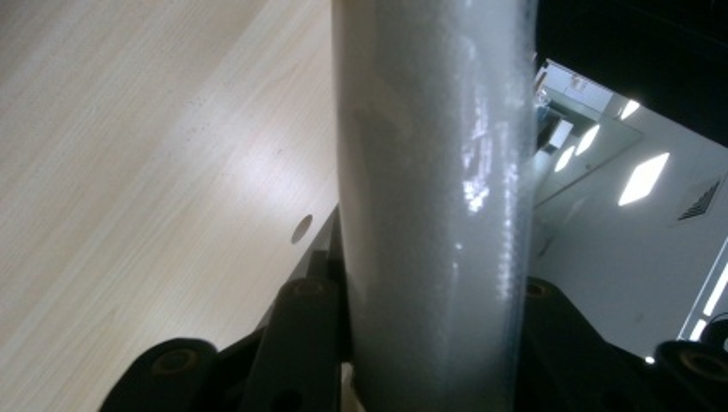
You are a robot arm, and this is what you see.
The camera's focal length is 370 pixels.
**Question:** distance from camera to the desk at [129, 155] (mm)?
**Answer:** roughly 214 mm

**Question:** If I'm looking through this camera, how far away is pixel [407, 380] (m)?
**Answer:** roughly 0.064 m

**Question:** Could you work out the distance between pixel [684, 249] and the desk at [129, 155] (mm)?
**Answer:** roughly 3597 mm

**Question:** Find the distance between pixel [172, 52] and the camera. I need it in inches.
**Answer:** roughly 8.0 in

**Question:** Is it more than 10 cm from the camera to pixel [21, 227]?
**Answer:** yes

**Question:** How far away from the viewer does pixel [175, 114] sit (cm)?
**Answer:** roughly 22.9 cm

